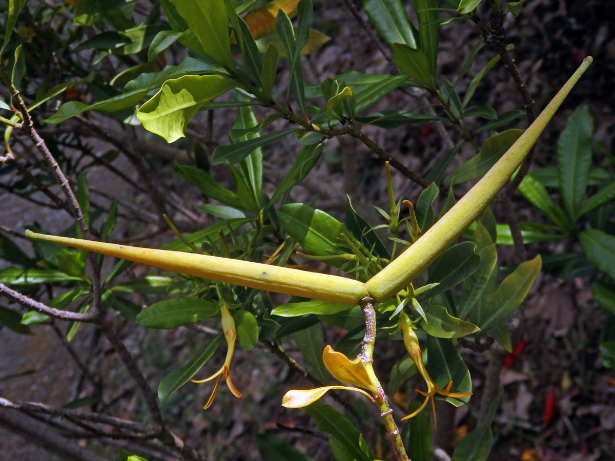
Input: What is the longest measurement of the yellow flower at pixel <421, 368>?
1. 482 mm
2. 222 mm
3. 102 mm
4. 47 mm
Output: 4
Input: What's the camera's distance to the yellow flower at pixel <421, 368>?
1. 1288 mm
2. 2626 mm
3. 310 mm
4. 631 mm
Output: 3
